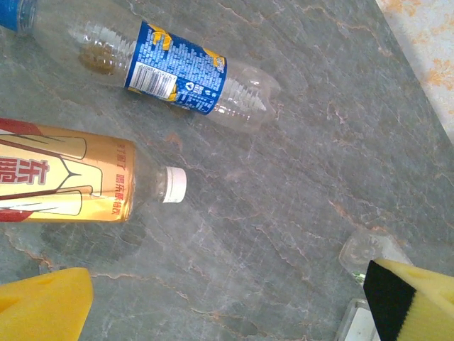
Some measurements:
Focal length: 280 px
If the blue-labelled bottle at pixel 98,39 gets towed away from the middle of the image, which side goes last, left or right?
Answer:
Right.
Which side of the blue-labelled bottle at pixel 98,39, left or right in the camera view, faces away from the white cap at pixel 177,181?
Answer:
Left.
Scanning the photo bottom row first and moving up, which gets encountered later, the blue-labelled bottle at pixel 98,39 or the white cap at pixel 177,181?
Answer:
The blue-labelled bottle.
